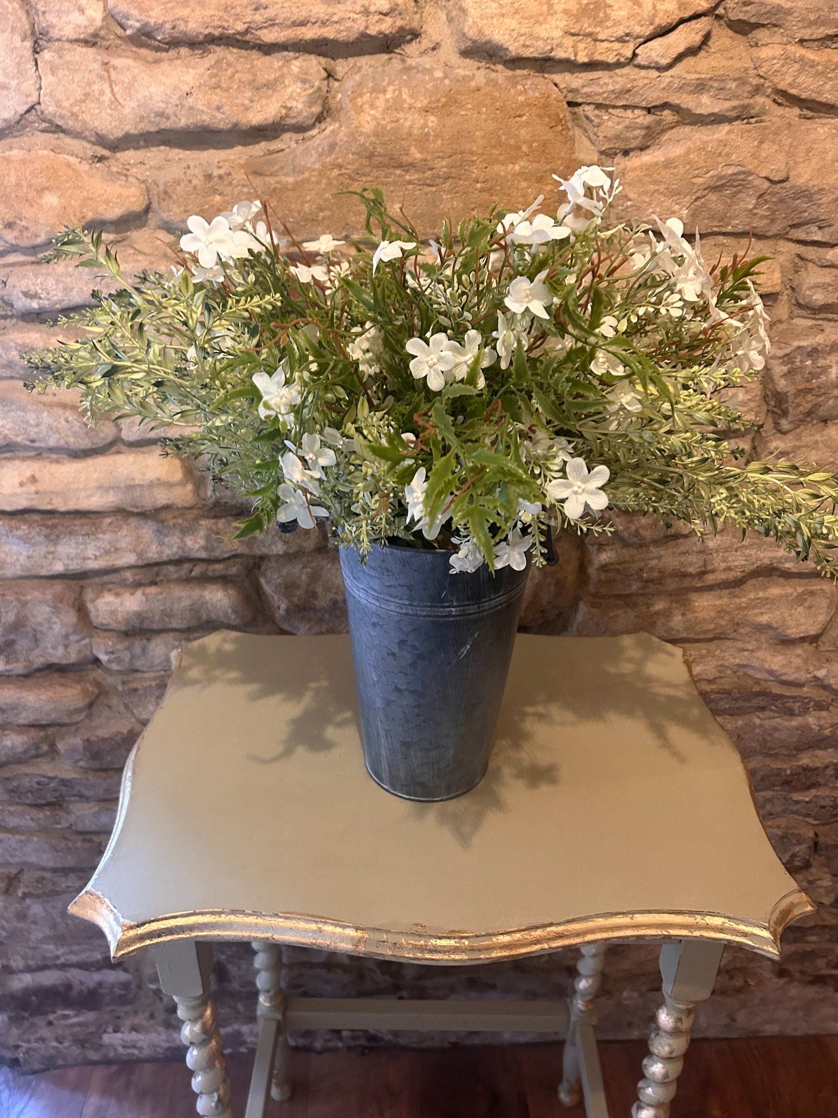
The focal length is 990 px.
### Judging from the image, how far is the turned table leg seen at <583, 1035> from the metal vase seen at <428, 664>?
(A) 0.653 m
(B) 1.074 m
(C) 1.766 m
(A)

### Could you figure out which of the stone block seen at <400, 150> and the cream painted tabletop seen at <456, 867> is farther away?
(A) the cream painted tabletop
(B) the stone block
(B)

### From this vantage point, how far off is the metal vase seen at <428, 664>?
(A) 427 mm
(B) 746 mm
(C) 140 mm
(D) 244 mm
(B)

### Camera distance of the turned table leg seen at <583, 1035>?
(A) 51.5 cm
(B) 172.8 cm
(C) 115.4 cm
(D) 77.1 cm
(C)

